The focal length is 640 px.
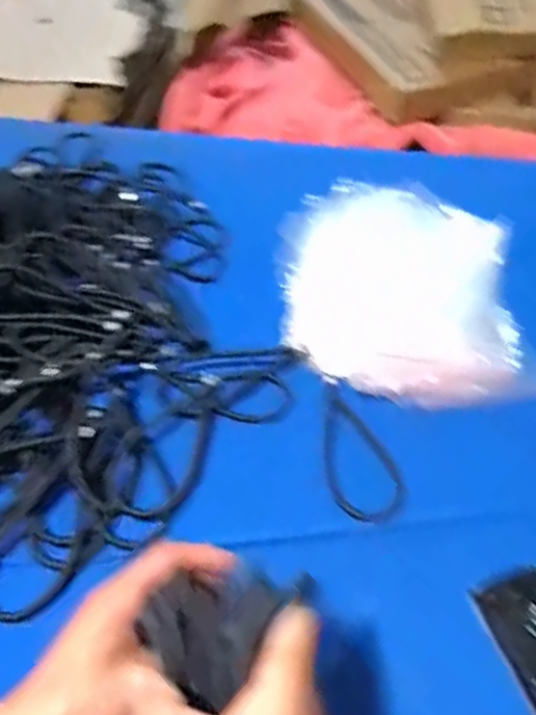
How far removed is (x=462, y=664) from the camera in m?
0.52

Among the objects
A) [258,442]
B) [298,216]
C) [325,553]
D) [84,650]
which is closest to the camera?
[84,650]

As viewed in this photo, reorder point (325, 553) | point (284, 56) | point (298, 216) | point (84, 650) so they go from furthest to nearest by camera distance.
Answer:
point (284, 56)
point (298, 216)
point (325, 553)
point (84, 650)

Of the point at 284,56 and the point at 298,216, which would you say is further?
the point at 284,56

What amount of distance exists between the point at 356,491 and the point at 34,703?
1.057 feet

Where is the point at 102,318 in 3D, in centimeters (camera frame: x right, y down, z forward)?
(-17.9, -4.3, 69.4)

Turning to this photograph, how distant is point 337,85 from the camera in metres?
1.79

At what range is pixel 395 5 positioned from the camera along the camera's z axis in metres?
1.64

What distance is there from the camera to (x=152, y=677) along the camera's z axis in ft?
1.08

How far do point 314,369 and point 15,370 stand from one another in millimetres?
303

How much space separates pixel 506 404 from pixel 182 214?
19.74 inches

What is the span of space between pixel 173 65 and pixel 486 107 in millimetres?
793

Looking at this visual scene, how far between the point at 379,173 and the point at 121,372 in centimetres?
53.6

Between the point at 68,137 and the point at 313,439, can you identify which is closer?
the point at 313,439

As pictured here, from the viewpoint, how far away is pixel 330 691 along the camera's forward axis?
1.544 ft

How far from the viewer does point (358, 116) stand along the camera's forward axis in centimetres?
154.1

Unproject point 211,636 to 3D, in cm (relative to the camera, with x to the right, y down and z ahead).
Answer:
(-3.0, 14.6, 34.9)

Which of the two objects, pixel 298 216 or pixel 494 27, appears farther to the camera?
pixel 494 27

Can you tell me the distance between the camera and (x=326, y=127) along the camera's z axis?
162.7 centimetres

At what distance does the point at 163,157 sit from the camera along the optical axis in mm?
1006

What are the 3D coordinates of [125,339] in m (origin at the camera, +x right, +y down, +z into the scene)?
(-0.154, -0.020, 0.693)

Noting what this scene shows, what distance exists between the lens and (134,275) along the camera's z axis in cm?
77.8

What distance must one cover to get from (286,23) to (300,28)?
0.145 feet
